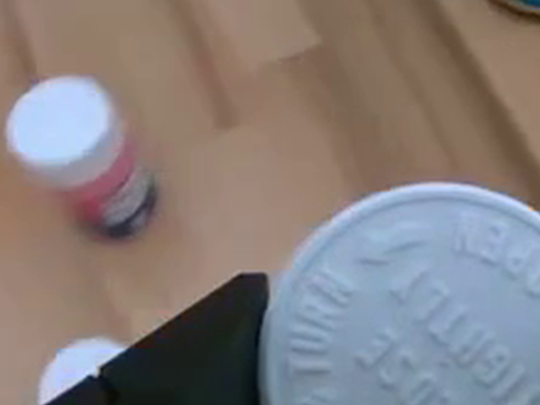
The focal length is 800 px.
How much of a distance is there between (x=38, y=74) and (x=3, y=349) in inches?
5.47

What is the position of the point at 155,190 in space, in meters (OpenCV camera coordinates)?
(-0.050, -0.006, 0.371)

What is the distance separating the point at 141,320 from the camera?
348mm

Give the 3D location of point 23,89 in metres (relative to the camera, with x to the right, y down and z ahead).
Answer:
(-0.120, -0.056, 0.408)

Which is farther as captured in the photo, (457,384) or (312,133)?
(312,133)

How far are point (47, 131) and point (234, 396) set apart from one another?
0.23m

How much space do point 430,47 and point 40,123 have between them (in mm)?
191

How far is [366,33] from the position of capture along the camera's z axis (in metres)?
0.40

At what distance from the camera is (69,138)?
30.0cm

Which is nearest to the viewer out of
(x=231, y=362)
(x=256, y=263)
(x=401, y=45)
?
(x=231, y=362)

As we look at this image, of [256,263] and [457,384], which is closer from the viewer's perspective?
[457,384]

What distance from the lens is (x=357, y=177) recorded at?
363 mm

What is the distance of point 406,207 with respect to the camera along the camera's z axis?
0.302 ft

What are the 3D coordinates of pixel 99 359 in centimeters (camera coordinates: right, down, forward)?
(-5.4, 5.1, 26.9)

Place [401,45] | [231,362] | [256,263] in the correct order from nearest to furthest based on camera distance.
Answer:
[231,362] < [256,263] < [401,45]

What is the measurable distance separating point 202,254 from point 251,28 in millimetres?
124

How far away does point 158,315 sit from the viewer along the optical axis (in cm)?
34.8

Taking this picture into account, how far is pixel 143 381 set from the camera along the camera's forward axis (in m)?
0.07

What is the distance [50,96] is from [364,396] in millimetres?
244

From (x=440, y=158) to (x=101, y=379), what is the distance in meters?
0.30

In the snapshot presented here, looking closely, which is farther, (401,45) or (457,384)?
(401,45)

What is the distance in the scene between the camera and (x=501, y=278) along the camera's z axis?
9.0 centimetres

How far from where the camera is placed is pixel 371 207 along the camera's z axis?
92 millimetres
